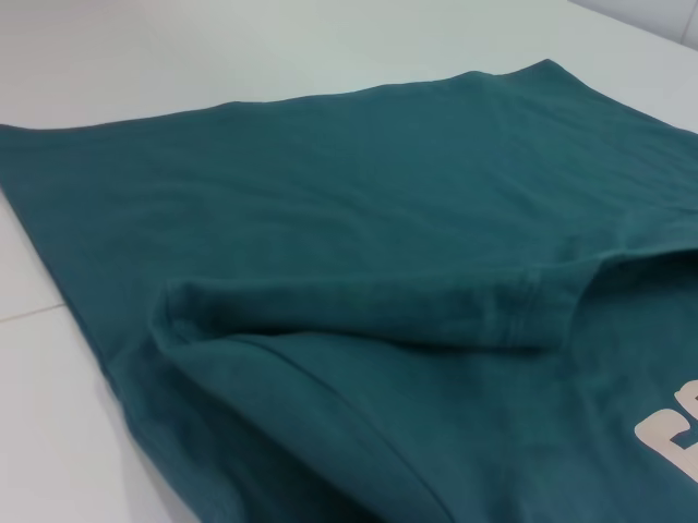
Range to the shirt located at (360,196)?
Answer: 17in
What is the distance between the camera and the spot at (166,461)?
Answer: 10in
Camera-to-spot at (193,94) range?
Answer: 21in
